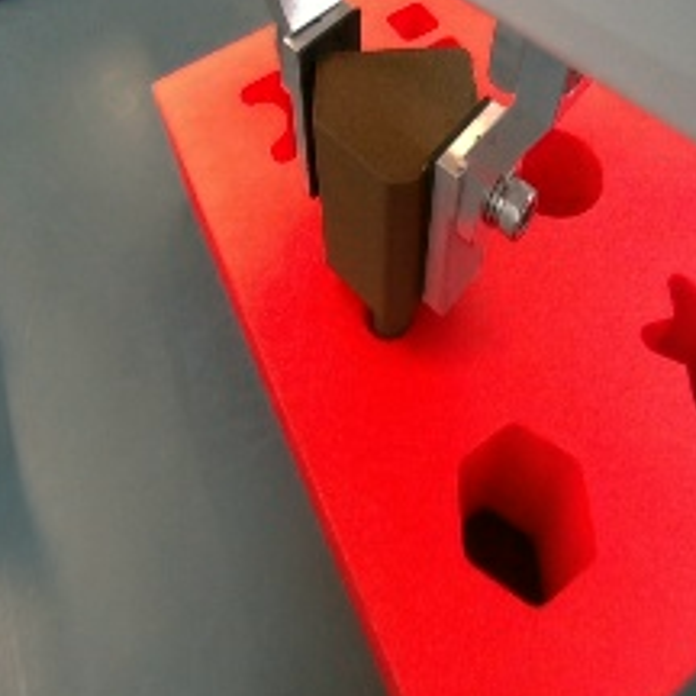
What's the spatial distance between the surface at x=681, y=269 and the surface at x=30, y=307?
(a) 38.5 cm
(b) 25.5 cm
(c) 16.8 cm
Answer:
(b)
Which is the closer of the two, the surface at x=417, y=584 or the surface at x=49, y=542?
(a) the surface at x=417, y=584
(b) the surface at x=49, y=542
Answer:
(a)
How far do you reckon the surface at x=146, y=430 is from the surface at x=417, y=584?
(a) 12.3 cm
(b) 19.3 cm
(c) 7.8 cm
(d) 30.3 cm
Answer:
(a)
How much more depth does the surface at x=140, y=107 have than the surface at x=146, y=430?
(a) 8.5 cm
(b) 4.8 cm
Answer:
(a)
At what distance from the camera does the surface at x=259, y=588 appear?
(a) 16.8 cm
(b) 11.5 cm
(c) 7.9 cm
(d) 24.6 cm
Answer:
(a)
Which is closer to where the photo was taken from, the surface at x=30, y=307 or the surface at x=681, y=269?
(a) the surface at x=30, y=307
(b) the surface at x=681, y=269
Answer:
(b)
